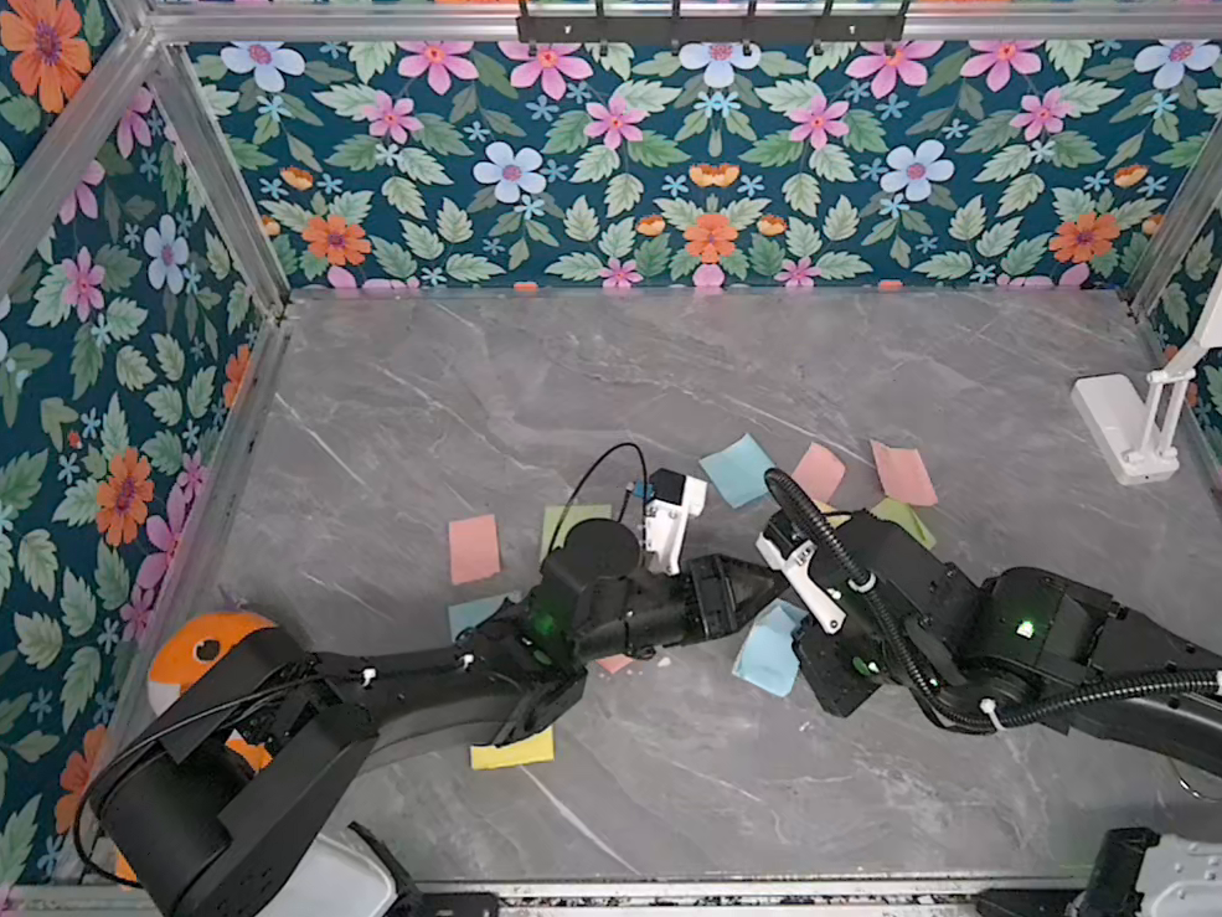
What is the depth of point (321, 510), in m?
1.02
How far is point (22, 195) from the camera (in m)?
0.76
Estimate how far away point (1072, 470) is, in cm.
105.0
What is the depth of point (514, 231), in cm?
118.5
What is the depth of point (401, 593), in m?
0.96
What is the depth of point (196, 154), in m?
1.06
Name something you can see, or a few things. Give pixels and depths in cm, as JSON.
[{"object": "black hook rail", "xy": [601, 30], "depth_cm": 93.5}, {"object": "white phone stand", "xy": [1128, 423], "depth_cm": 106.2}]
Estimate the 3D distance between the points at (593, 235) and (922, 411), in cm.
47.6
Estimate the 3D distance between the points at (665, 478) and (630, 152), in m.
0.48
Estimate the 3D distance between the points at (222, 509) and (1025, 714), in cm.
90.0
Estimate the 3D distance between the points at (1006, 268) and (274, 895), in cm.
110.4
